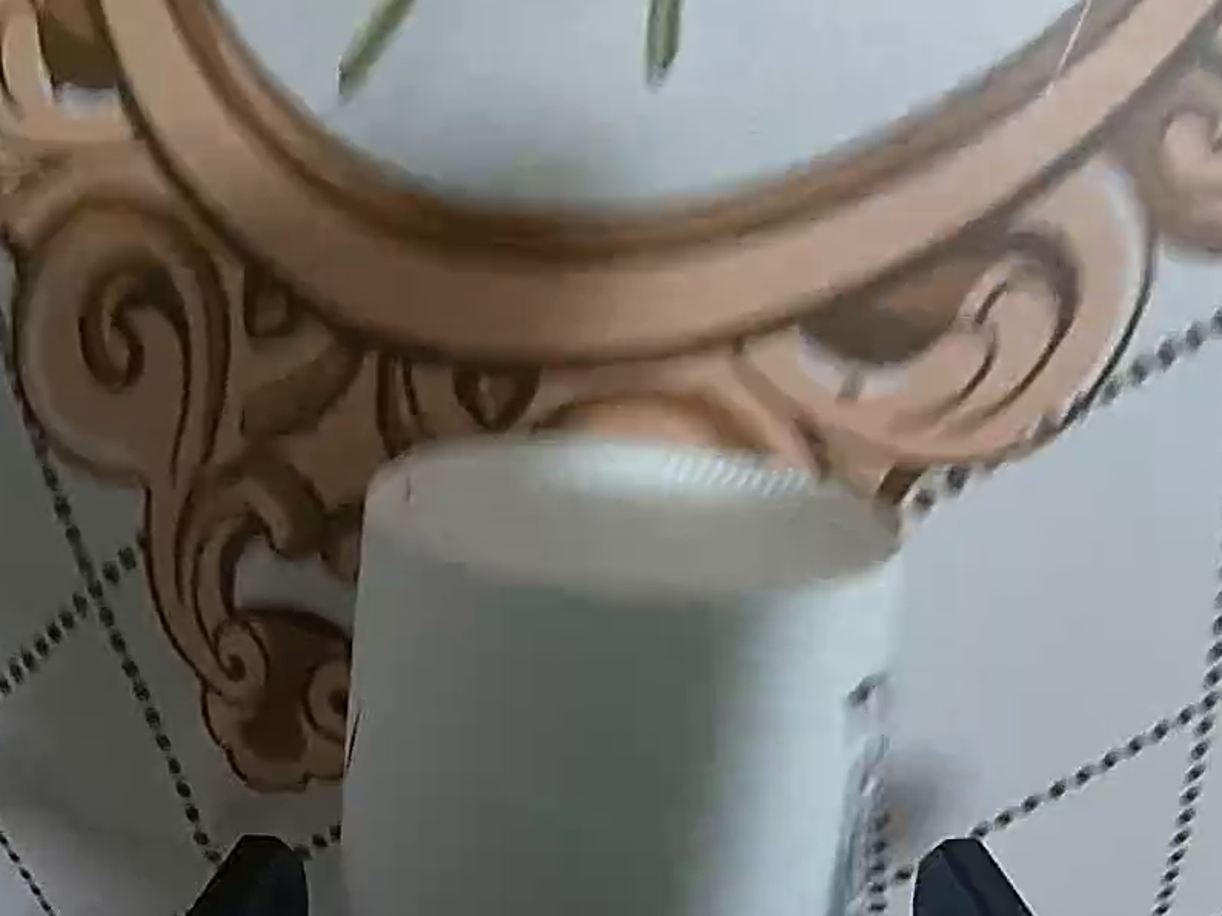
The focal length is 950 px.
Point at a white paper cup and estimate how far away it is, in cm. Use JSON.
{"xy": [617, 709], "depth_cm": 7.7}
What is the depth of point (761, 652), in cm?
7.8
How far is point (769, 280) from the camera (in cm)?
10.4
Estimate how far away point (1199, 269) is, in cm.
9.7
